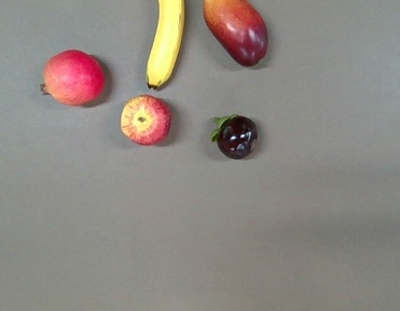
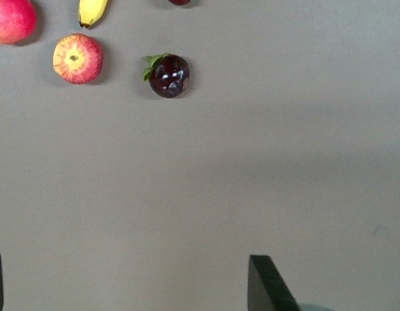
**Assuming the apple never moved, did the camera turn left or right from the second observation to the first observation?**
left

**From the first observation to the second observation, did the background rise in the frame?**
yes

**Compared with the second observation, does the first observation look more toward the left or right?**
left

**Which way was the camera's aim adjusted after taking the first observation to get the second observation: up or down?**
down

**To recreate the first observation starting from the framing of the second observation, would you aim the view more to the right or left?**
left

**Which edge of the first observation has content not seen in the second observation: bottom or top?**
top

